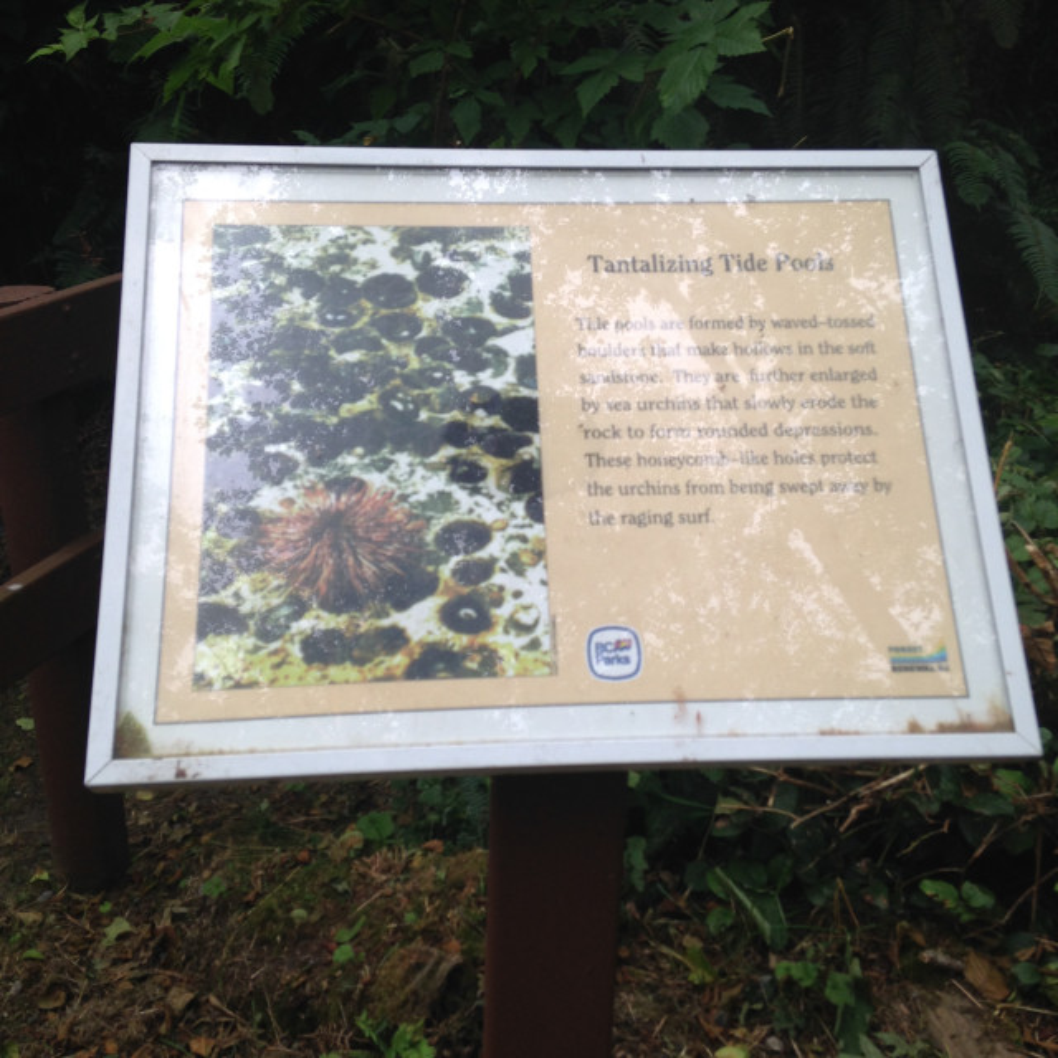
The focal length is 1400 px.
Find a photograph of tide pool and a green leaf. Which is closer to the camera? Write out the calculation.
Photograph of tide pool: at (372, 460), depth ≈ 100.3 cm
Green leaf: at (685, 76), depth ≈ 117.9 cm
Compare the depths: 100.3 < 117.9
Closer: photograph of tide pool
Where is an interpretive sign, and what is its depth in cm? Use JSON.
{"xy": [544, 470], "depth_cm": 100.6}
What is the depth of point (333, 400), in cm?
101.6
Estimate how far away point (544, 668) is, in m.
0.96
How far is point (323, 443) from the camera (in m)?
1.00
